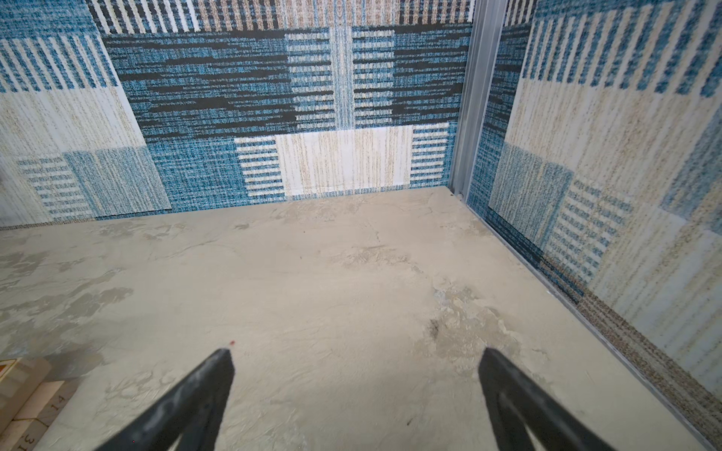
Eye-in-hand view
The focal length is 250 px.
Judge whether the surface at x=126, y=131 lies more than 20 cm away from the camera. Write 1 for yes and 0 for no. 1
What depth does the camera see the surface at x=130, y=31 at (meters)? around 0.359 m
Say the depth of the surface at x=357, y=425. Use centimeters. around 18.4 cm
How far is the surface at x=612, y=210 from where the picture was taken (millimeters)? around 261 mm
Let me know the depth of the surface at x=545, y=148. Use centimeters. around 33.3 cm
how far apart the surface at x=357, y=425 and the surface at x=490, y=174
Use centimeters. around 41.6 cm
